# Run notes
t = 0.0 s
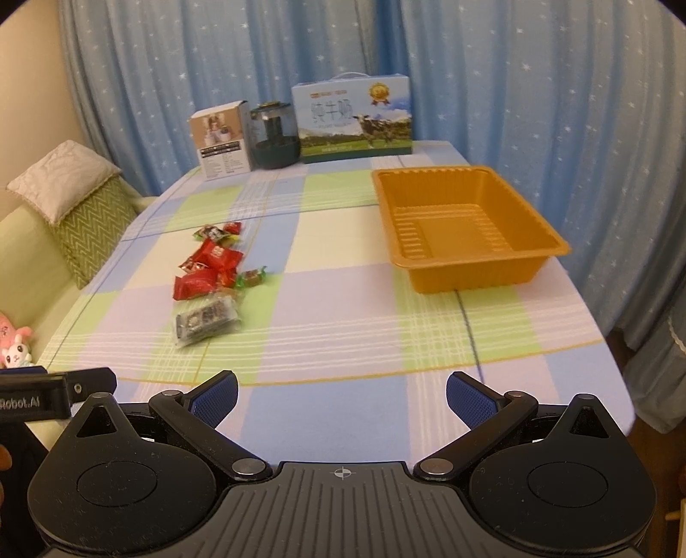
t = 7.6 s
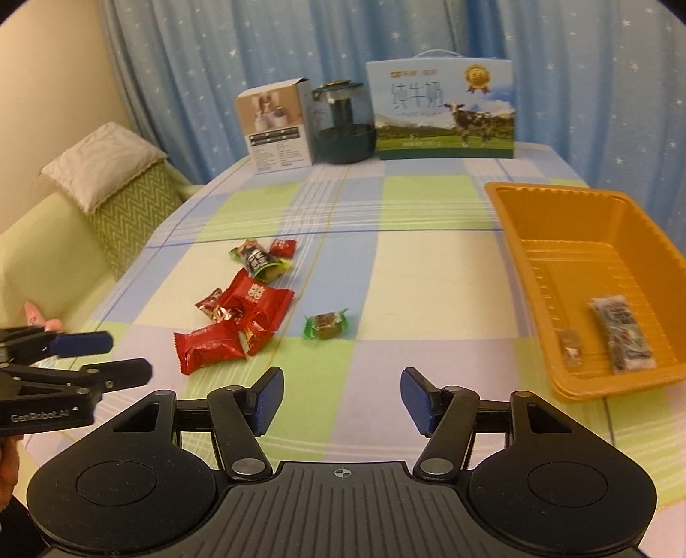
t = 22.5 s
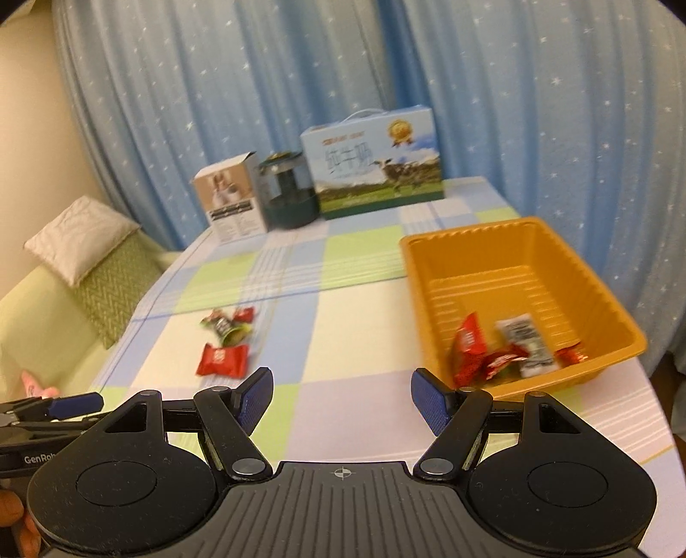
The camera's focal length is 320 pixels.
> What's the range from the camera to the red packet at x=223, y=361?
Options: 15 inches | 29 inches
15 inches
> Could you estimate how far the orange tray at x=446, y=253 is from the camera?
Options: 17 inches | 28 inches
17 inches
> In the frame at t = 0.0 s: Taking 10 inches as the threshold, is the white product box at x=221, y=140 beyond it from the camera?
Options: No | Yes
Yes
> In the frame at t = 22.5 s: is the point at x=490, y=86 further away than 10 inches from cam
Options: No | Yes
Yes
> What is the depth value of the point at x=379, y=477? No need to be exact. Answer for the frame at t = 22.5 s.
2 inches
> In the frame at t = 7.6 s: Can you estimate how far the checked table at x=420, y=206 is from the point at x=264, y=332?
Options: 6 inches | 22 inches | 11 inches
11 inches
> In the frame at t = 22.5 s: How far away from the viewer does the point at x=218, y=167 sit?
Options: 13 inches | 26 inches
26 inches
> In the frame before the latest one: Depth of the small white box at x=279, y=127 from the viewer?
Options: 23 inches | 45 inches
23 inches
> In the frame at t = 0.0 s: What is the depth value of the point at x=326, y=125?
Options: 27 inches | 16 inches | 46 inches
27 inches
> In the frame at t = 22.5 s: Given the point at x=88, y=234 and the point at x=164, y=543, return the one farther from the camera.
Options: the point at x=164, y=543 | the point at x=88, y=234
the point at x=88, y=234
